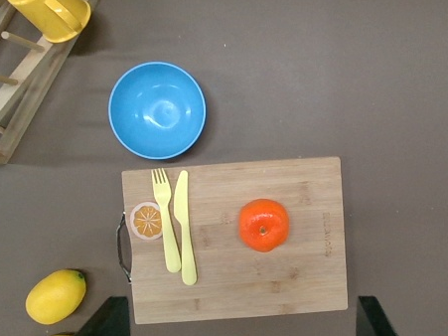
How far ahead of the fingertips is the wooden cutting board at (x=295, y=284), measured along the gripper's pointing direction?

Looks like 411mm.

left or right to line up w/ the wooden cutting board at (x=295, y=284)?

Right, no doubt.

